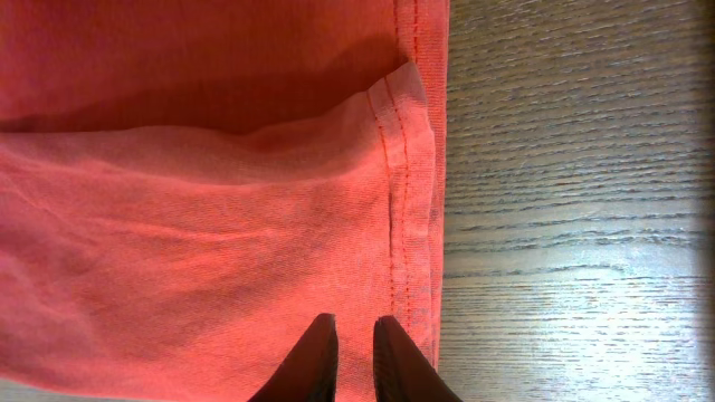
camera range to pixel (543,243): 12.8 cm
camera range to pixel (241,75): 12.5 cm
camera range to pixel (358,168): 12.5 cm
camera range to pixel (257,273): 15.2 cm
